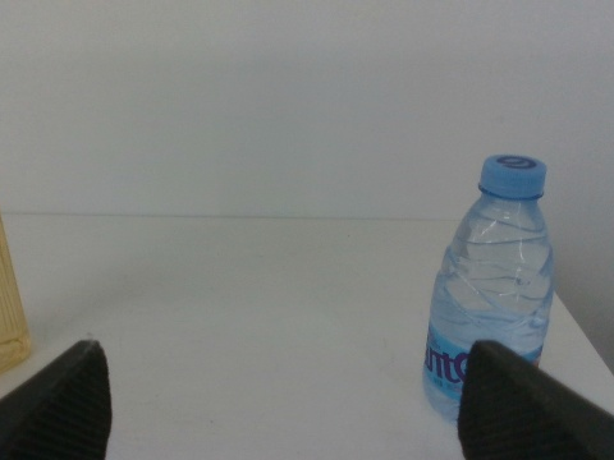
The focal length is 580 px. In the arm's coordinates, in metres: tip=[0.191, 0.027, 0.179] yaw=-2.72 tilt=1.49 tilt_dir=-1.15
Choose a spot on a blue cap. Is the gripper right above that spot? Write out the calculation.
Blue cap: at (513, 174)
Going straight down, the gripper lands: below the picture
Error right in the picture: about 0.122 m
Error up in the picture: about 0.183 m
Picture right, in the arm's axes = (cos(yaw), sin(yaw)) = (cos(-2.72), sin(-2.72)) = (-0.912, -0.409)
Picture up, in the arm's axes = (-sin(yaw), cos(yaw)) = (0.409, -0.912)
Move = error right * picture right + error up * picture up = 0.122 * (-0.912, -0.409) + 0.183 * (0.409, -0.912) = (-0.036, -0.217) m
Target = tip + move = (0.191, 0.027) + (-0.036, -0.217) = (0.155, -0.190) m
Length of the move = sqrt((-0.036)^2 + (-0.217)^2) = 0.220 m
Lined up (within 0.02 m)? 0.220 >= 0.02, so no
